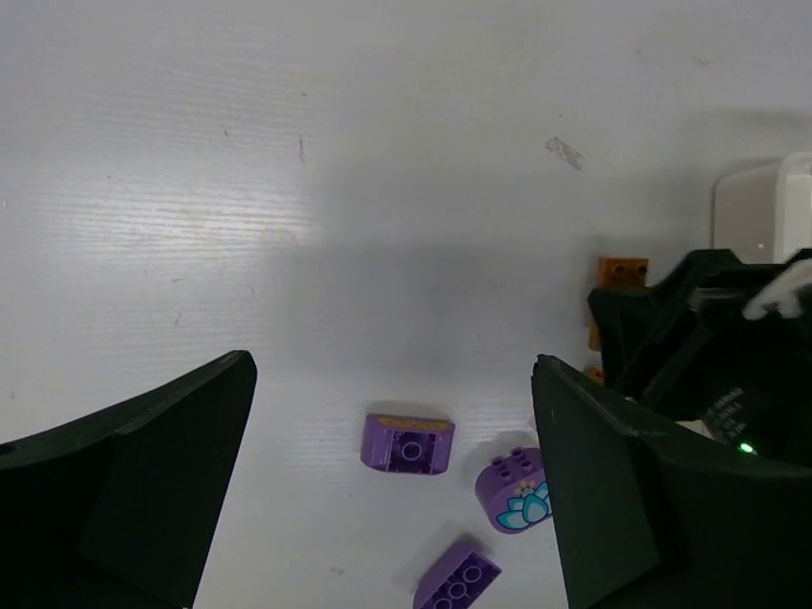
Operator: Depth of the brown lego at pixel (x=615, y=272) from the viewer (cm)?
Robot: 34.2 centimetres
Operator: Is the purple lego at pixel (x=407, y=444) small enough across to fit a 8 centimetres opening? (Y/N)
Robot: Y
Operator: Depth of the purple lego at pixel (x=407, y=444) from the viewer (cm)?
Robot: 33.2 centimetres
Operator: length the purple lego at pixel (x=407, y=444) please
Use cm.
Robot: 5.9 centimetres
